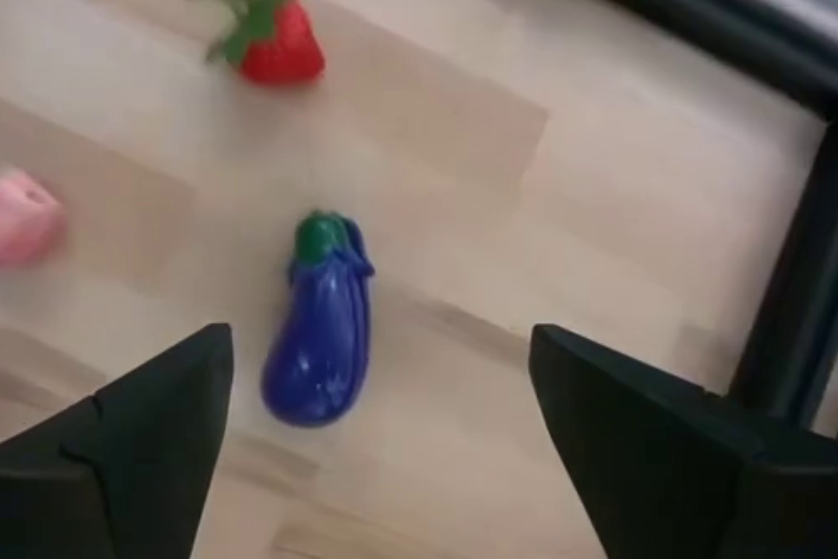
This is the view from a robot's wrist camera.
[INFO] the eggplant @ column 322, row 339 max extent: 7.3 cm
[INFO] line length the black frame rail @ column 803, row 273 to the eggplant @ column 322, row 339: 19.6 cm
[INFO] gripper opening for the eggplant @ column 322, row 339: 2.8 cm
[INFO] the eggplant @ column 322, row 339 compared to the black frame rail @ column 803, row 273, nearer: the eggplant
